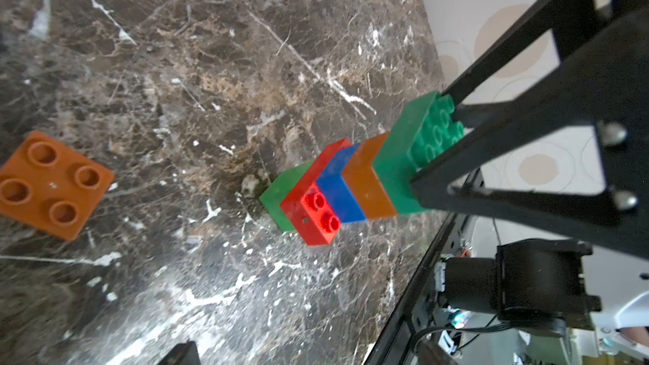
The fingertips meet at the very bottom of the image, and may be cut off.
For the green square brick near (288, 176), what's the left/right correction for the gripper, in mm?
Close to 13 mm left.
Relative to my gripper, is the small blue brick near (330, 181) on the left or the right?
The small blue brick near (330, 181)? right.
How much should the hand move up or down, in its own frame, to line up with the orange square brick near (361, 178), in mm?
Shift 31 mm up.
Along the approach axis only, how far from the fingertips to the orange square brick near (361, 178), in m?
Something like 0.070 m.
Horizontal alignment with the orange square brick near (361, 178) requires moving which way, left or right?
right
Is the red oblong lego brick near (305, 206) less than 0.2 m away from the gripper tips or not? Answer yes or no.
yes
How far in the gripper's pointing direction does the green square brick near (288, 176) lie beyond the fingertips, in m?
0.128 m from the fingertips.
